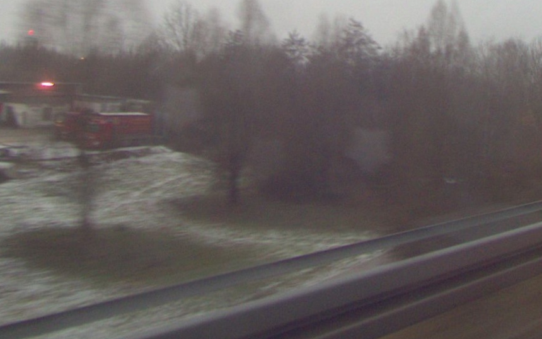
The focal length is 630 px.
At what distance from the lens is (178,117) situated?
4622cm

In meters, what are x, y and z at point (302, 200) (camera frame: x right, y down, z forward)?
(2.57, 2.27, 50.41)

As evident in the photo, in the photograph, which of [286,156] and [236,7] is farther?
[286,156]

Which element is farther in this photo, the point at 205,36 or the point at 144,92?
the point at 205,36

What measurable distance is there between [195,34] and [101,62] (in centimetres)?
1471

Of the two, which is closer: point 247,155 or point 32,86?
point 32,86

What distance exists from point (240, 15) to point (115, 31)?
13727 mm

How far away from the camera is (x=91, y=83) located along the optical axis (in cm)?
3341

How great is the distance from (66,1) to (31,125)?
6.77 m

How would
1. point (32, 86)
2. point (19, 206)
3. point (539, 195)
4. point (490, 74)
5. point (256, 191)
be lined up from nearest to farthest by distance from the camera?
point (539, 195)
point (32, 86)
point (19, 206)
point (256, 191)
point (490, 74)

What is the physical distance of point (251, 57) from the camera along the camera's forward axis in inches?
1866

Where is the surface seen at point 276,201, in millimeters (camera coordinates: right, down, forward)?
(468, 2371, 50584)

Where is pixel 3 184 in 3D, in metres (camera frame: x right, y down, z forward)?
(-20.48, 1.01, 49.25)

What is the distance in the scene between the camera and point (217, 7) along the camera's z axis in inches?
1841

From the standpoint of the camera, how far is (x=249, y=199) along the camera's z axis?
50.8 m

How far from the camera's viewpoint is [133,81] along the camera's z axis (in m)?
32.3

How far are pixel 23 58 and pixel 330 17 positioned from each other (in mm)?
27037

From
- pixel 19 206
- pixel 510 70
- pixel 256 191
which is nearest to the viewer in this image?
pixel 19 206

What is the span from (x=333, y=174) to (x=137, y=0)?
24218mm

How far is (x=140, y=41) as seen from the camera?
116 ft

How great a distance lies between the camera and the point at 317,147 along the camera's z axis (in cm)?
5337

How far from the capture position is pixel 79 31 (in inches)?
1277

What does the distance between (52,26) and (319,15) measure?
22718mm
